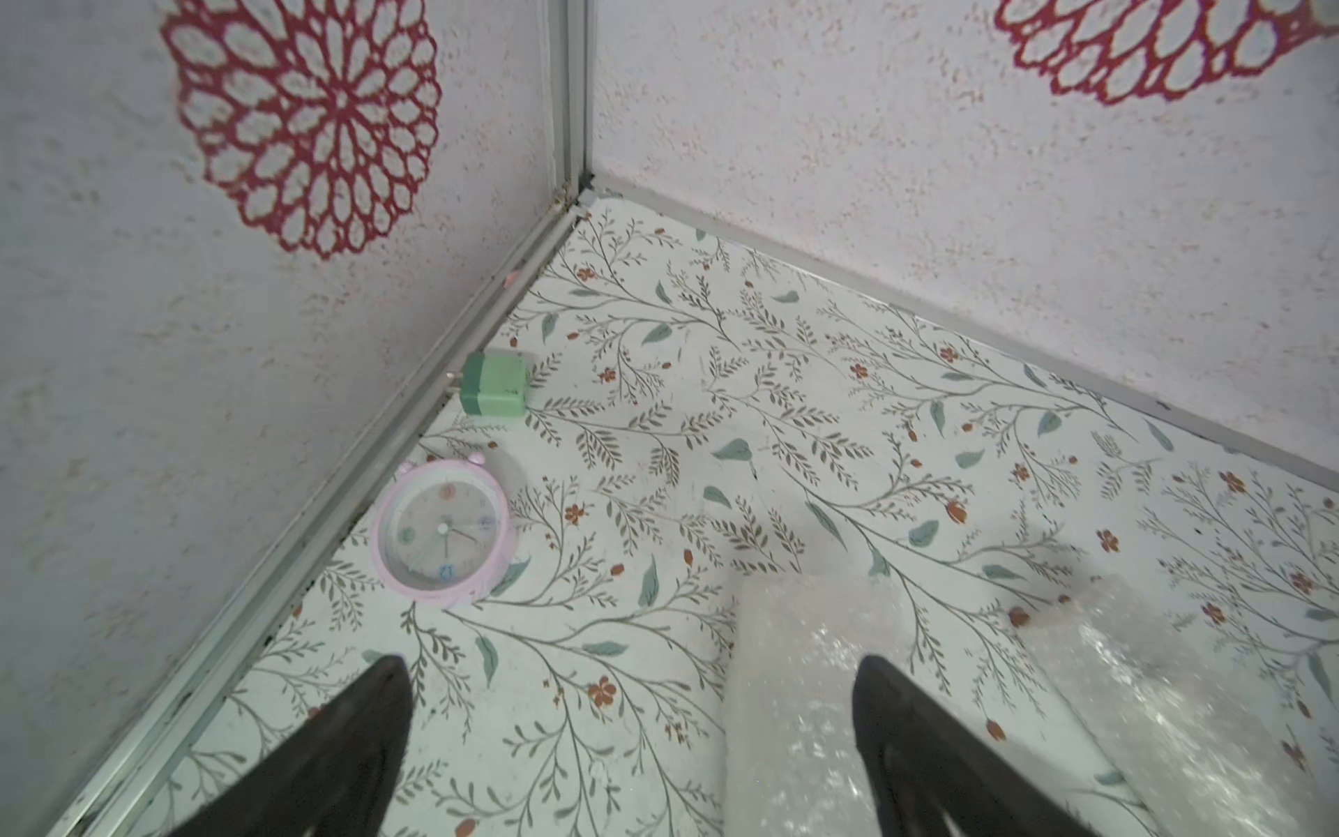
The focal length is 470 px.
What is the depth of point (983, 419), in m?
0.390
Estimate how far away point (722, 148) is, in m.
0.460
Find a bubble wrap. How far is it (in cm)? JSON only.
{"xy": [1192, 780], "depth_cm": 24.6}
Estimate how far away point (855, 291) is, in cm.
45.0
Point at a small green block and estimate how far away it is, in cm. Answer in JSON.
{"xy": [495, 385], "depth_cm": 34.6}
